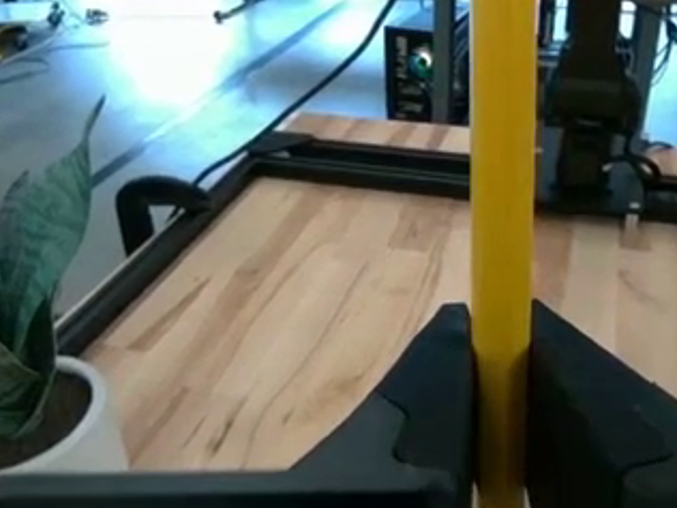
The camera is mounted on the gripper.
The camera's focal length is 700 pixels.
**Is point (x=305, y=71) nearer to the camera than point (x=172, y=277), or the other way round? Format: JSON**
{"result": "point (x=172, y=277)"}

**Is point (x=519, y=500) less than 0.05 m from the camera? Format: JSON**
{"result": false}

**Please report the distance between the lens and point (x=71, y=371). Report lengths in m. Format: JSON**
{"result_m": 0.451}

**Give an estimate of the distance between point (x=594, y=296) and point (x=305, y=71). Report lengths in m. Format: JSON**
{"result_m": 3.232}

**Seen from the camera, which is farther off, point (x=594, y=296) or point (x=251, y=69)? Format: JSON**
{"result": "point (x=251, y=69)"}

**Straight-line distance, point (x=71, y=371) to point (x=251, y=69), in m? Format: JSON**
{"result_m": 3.428}

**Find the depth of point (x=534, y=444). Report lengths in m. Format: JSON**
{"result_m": 0.083}

